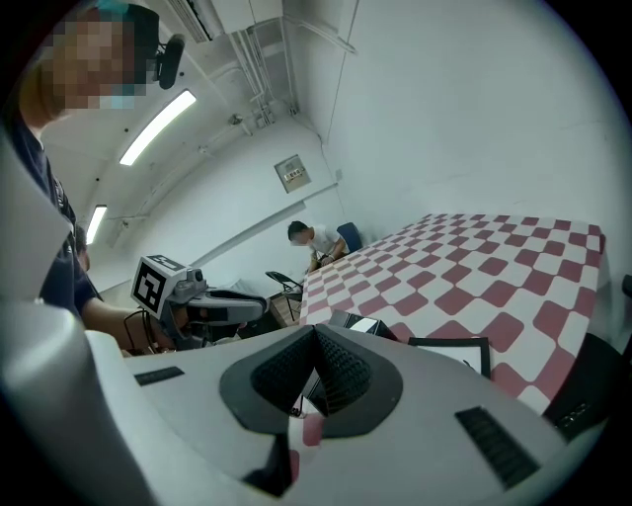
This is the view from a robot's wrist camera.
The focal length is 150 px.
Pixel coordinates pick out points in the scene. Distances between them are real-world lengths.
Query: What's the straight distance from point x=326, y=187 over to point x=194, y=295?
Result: 8.7 feet
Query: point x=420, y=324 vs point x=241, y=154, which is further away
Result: Point x=241, y=154
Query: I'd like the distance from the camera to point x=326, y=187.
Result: 8.3 feet
